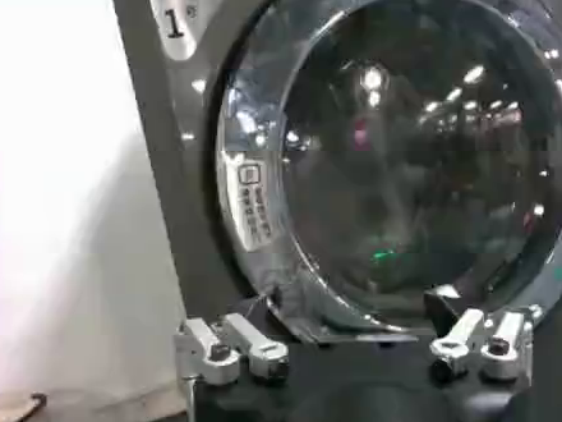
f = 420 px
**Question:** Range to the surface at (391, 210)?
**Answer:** around 60 cm

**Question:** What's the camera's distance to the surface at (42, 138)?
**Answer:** around 122 cm

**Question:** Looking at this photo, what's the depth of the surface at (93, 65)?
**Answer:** around 124 cm

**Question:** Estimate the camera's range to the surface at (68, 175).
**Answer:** around 124 cm

